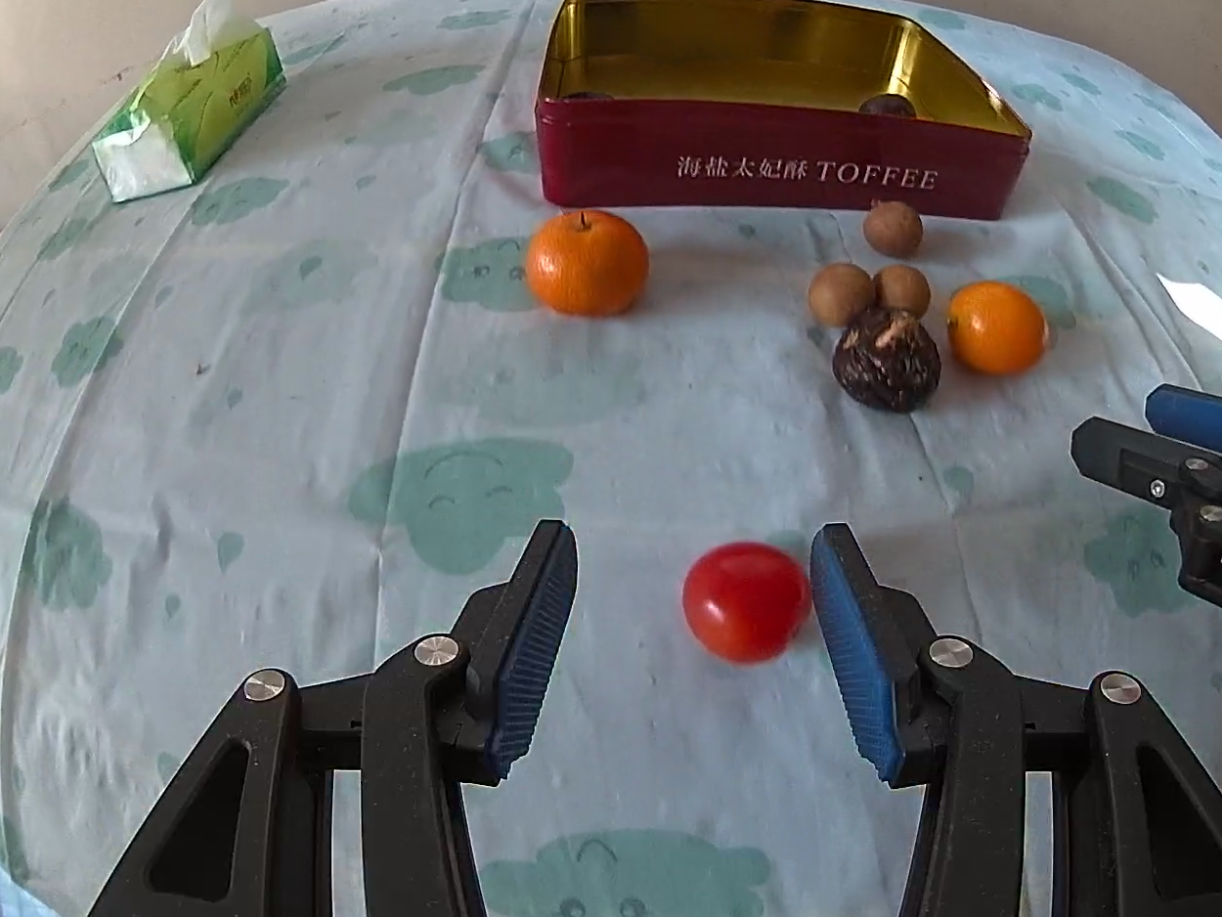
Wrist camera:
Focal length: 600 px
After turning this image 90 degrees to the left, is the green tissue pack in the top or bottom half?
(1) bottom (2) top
(1) bottom
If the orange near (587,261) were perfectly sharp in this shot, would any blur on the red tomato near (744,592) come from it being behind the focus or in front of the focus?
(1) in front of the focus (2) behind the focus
(1) in front of the focus
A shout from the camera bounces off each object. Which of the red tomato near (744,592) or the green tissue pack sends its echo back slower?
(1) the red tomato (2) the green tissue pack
(2) the green tissue pack
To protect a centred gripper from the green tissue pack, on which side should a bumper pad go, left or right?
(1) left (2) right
(1) left
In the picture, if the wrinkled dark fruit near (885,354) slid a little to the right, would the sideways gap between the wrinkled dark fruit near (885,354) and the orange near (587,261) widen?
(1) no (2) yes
(2) yes
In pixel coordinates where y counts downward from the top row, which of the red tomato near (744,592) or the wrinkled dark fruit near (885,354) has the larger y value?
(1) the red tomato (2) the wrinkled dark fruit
(1) the red tomato
